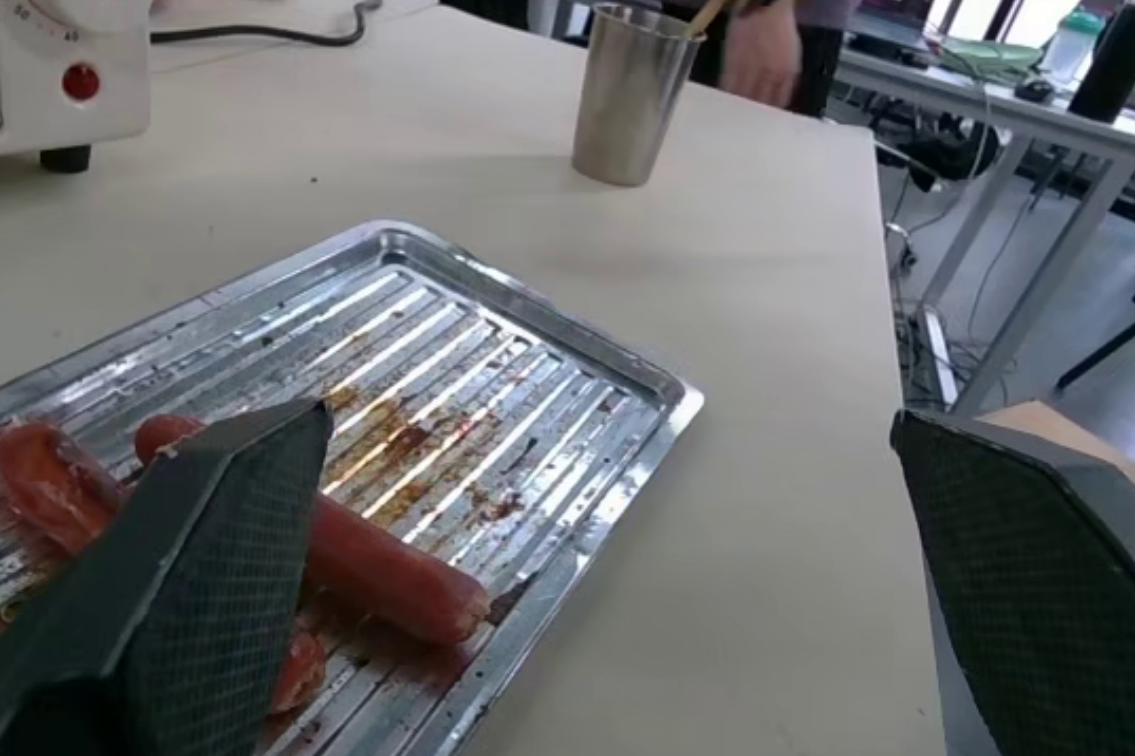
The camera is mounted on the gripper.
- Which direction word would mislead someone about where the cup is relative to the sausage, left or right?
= left
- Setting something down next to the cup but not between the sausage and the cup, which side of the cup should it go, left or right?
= right
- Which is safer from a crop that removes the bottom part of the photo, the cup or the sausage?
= the cup
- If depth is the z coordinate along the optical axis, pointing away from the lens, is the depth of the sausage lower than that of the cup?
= yes
